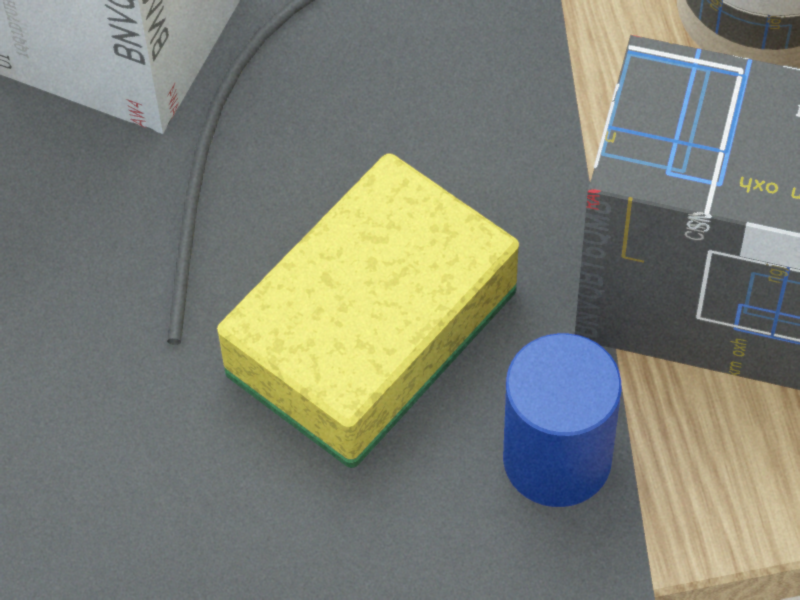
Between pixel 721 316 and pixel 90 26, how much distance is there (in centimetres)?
24.4

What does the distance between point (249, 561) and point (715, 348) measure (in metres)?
0.175

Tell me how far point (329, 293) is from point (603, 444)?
10.9 centimetres

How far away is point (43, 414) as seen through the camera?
86.0cm

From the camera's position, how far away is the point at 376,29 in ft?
3.078

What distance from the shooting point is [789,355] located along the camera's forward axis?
84.0 cm

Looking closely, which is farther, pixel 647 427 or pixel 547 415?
pixel 647 427

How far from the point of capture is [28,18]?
2.905 ft

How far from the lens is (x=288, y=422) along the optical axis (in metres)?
0.855

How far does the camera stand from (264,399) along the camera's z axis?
2.807ft

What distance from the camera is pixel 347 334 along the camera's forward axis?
0.834m

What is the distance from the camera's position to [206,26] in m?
0.919

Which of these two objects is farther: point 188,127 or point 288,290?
point 188,127

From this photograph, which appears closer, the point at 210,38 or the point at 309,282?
the point at 309,282

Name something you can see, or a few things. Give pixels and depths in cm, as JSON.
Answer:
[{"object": "cylinder", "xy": [560, 419], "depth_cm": 79.2}]

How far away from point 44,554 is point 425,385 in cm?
14.3

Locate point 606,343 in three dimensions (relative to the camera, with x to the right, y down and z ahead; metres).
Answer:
(0.072, 0.015, 0.866)

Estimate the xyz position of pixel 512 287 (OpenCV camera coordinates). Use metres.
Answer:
(0.040, -0.004, 0.872)
